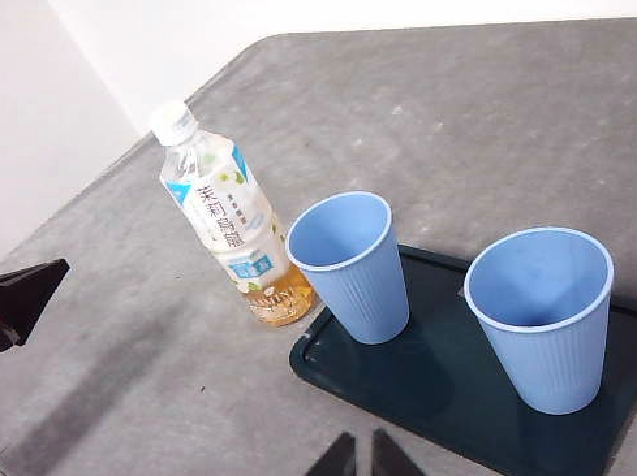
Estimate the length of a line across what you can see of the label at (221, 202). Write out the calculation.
Real span ~ 6.2 cm
Edge pixels: (205, 174), (244, 243)
Span in pixels = sqrt((244 - 205)**2 + (243 - 174)**2) = 79 px
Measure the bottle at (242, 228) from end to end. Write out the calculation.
Real span ~ 21.0 cm
Edge pixels: (160, 106), (300, 315)
Span in pixels = sqrt((300 - 160)**2 + (315 - 106)**2) = 252 px
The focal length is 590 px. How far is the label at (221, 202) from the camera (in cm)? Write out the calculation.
Depth = focal length * real span / span in pixels = 590 * 6.2 / 79 = 46.3 cm
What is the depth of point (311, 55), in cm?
90.8
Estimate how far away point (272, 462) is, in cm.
44.9
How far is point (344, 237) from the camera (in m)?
0.471
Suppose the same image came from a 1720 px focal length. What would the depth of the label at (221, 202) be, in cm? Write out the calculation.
Depth = focal length * real span / span in pixels = 1720 * 6.2 / 79 = 135.0 cm
